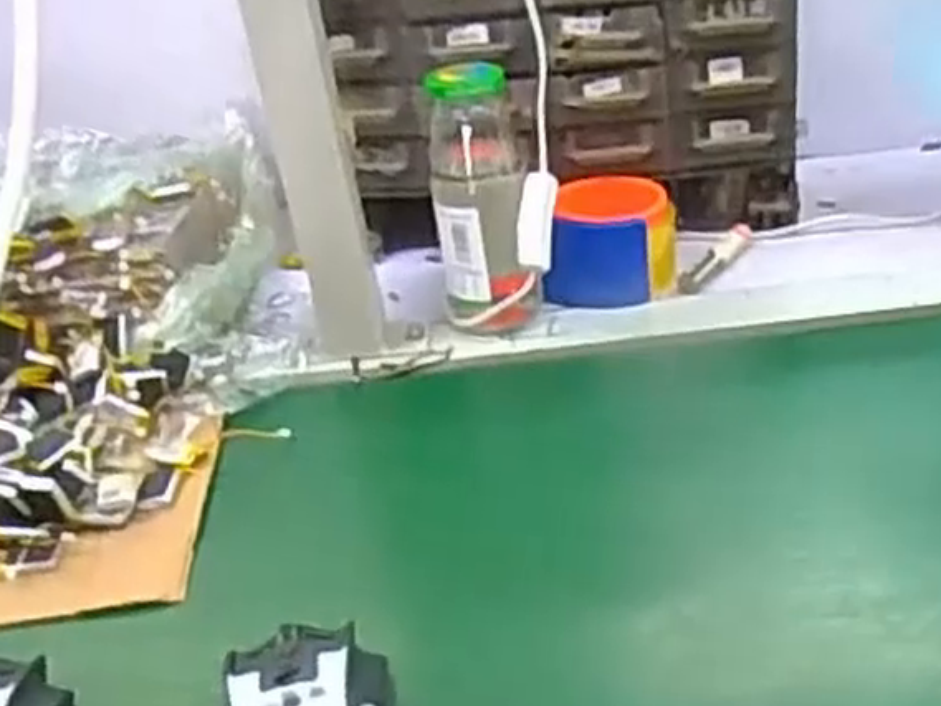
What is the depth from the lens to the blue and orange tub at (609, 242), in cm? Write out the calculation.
Edge pixels: (609, 175), (609, 309)
Real size parallel to the image plane ≈ 9.3 cm
Size in pixels = 309 - 175 = 134 px
Focal length ≈ 1230 px
Distance from the camera = focal length * real size / size in pixels = 1230 * 9.3 / 134 = 85.4 cm
